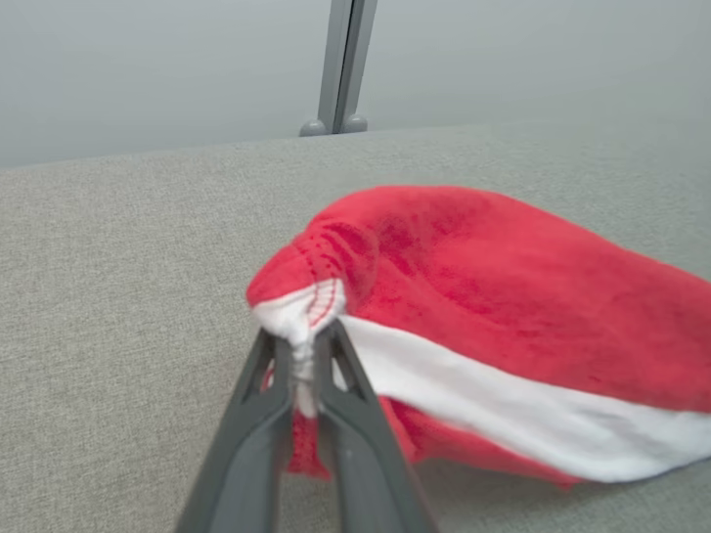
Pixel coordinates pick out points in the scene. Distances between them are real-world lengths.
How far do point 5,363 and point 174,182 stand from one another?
0.553 feet

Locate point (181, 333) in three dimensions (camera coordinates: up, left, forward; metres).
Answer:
(-0.033, 0.085, 0.227)

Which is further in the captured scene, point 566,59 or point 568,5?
point 566,59

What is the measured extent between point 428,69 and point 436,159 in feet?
1.360

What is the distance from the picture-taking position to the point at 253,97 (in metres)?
0.661

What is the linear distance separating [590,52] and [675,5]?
6.58 inches

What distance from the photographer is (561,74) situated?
87.1cm

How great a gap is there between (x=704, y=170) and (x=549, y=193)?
0.674ft

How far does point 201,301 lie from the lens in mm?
245

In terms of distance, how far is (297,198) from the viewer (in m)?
0.332

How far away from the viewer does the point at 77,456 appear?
176 millimetres

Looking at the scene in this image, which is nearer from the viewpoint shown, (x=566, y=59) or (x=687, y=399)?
(x=687, y=399)

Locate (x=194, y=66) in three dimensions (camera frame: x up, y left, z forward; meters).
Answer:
(0.253, 0.204, 0.601)

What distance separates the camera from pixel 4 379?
194mm

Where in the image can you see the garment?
[548, 311]

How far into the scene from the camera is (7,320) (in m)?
0.218

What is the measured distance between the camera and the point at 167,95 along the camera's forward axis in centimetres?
60.8

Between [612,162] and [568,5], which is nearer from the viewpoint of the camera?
[612,162]
